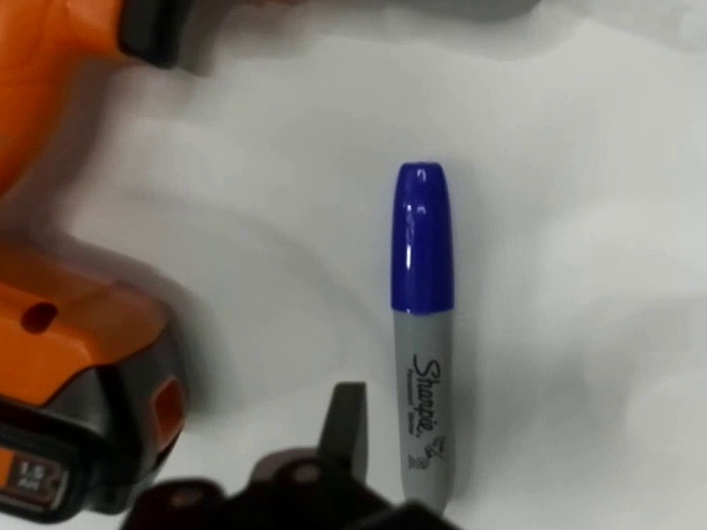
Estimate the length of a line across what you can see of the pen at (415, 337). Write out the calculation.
Physical size ≈ 2.0 cm
Opposite edges: (394, 337), (452, 337)
Apparent size = 452 - 394 = 58 px
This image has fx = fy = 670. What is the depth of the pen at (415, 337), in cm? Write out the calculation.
Depth = focal length · physical size / apparent size = 670 · 2.0 / 58 = 23.1 cm
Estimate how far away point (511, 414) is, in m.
0.255
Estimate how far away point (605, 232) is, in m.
0.235
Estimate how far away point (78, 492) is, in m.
0.178
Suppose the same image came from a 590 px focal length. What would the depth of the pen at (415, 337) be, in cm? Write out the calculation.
Depth = focal length · physical size / apparent size = 590 · 2.0 / 58 = 20.3 cm
